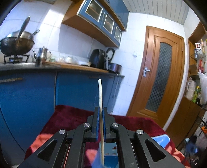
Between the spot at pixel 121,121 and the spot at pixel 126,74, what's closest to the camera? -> spot at pixel 121,121
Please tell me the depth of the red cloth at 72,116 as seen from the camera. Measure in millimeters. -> 325
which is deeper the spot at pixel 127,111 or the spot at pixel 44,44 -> spot at pixel 127,111
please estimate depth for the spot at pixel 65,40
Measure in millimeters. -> 797
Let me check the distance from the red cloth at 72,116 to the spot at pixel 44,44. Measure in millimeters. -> 817
